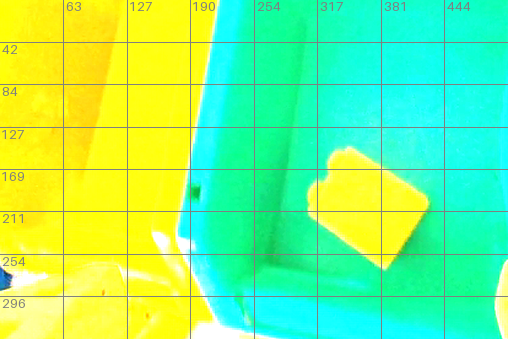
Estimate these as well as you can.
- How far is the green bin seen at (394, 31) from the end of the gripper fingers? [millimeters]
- 168 mm.
